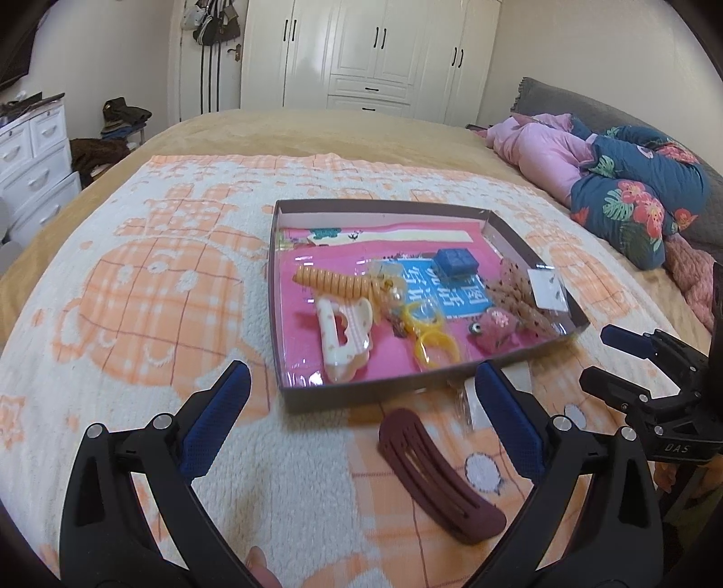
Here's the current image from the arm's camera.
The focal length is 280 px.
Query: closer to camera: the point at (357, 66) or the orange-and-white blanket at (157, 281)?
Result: the orange-and-white blanket at (157, 281)
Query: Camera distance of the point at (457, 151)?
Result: 89.6cm
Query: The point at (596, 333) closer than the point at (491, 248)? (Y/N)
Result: Y
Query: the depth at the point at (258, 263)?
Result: 26.8cm
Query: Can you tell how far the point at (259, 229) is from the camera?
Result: 31.4cm
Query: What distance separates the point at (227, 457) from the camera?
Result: 13.1cm
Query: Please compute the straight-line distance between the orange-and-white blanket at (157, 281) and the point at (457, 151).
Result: 100.4cm
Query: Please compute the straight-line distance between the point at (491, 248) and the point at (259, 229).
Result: 31.2cm
